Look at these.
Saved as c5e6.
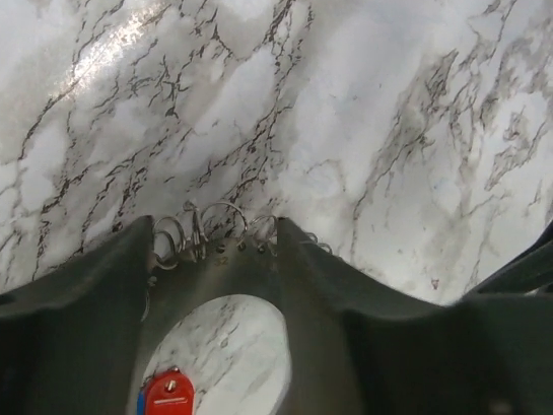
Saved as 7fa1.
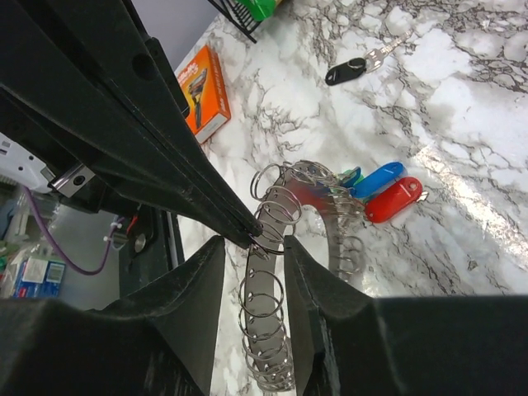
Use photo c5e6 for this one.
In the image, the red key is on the left.
